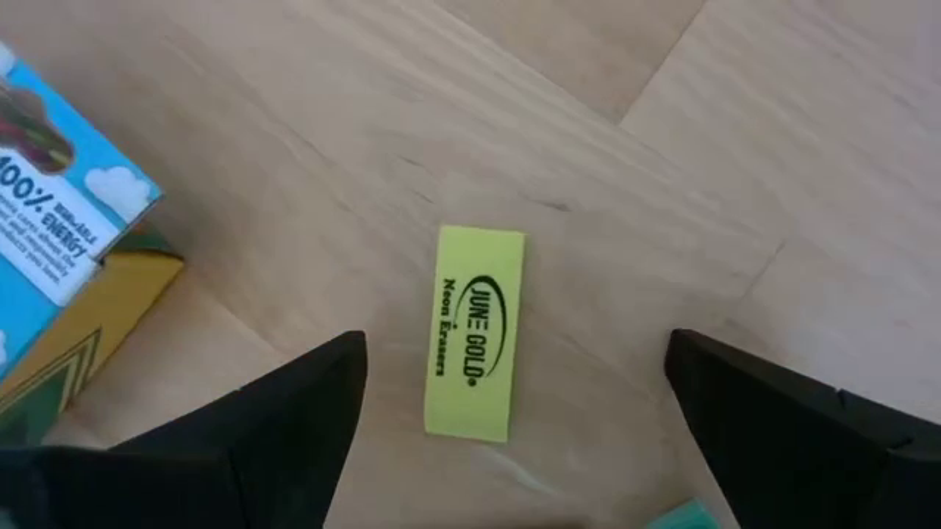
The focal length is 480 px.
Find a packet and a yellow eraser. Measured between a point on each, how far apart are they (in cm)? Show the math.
Packet: pixel (61, 252), depth ≈ 9.6 cm
Yellow eraser: pixel (477, 331), depth ≈ 10.8 cm
Gap in the image plane ≈ 8.6 cm
Depth gap = 10.8 - 9.6 = 1.2 cm
Distance = sqrt(gap in the image plane^2 + depth gap^2) = sqrt(8.6^2 + 1.2^2) = 8.7 cm
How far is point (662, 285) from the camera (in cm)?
10.9
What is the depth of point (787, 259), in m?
0.106
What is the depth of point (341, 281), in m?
0.117
